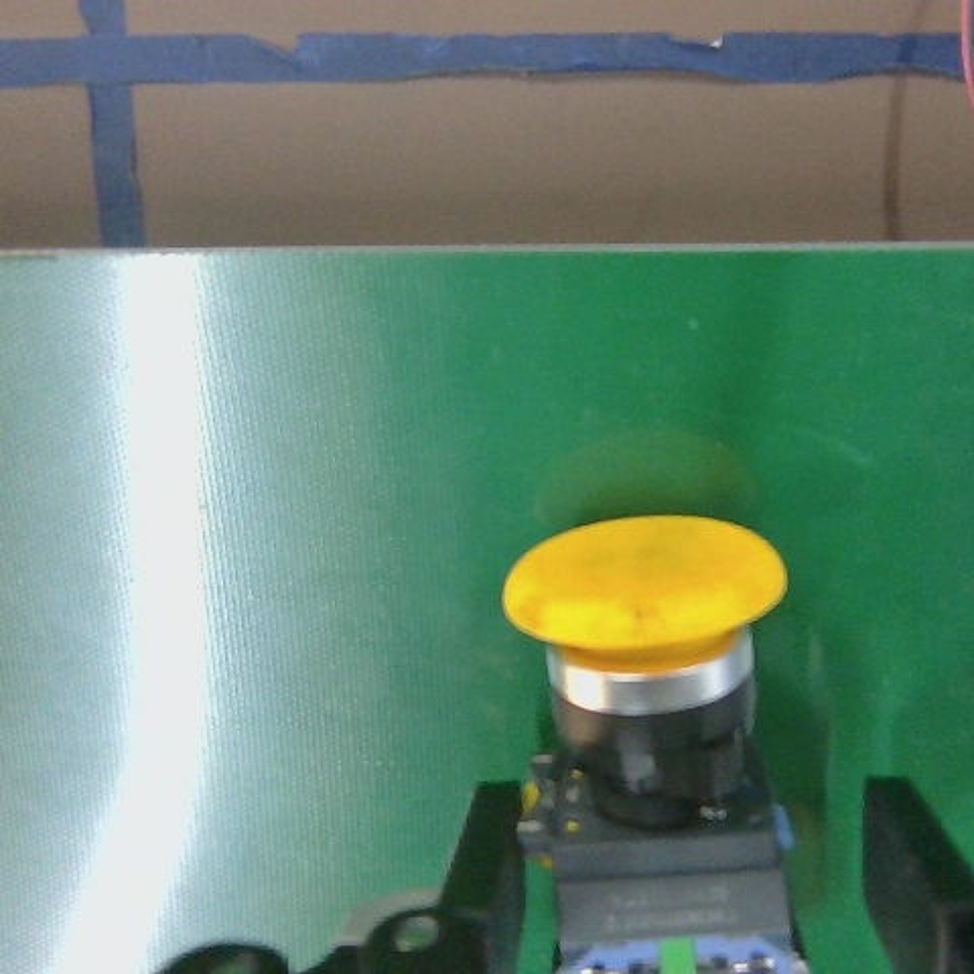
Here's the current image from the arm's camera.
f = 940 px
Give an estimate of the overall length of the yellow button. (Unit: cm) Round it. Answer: Approx. 4 cm.
